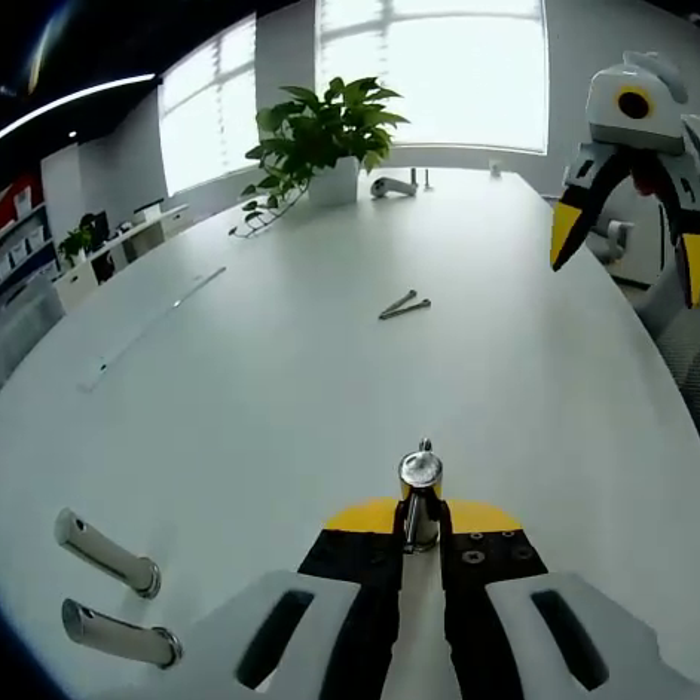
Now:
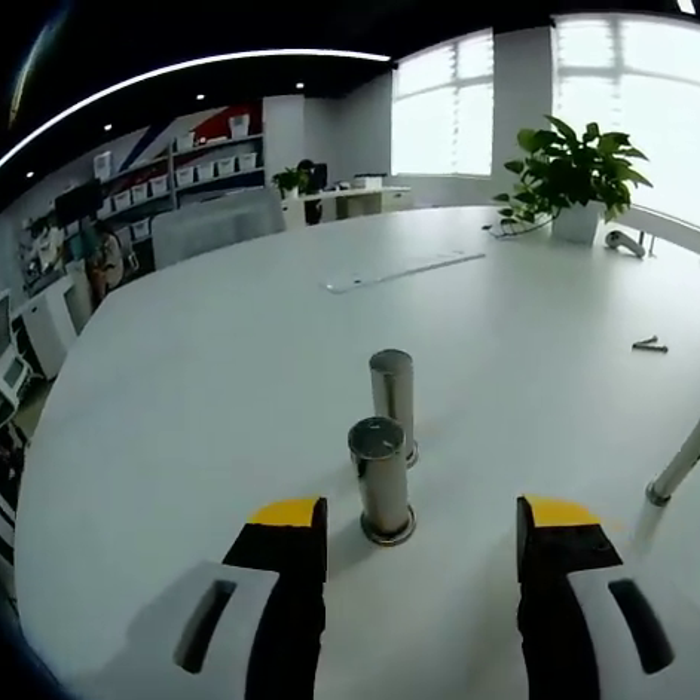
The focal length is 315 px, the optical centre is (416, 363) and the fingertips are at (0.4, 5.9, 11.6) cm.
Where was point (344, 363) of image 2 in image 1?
[102, 474]
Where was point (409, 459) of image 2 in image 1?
[147, 590]
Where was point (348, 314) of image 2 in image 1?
[100, 408]
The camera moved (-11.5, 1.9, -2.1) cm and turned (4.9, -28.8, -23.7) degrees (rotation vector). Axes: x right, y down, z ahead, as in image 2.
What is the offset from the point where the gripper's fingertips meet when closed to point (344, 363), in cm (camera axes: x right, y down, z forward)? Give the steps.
Match in image 1: (102, 474)
Lens distortion: too large to triangulate
Depth ≈ 25.0 cm
Right of the camera ≈ -5.9 cm
Down from the camera ≈ 0.0 cm
From the fingertips = (right, down, depth) − fingertips = (-5.9, 0.0, 25.0) − (0.4, 5.9, 11.6) = (-6.3, -5.9, 13.4) cm
Between the fingers? no
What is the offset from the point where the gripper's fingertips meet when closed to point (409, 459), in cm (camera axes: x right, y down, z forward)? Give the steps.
Match in image 1: (147, 590)
Lens distortion: too large to triangulate
Depth ≈ 16.9 cm
Right of the camera ≈ -0.4 cm
Down from the camera ≈ 5.4 cm
From the fingertips = (right, down, depth) − fingertips = (-0.4, 5.4, 16.9) − (0.4, 5.9, 11.6) = (-0.8, -0.5, 5.3) cm
Between the fingers? no
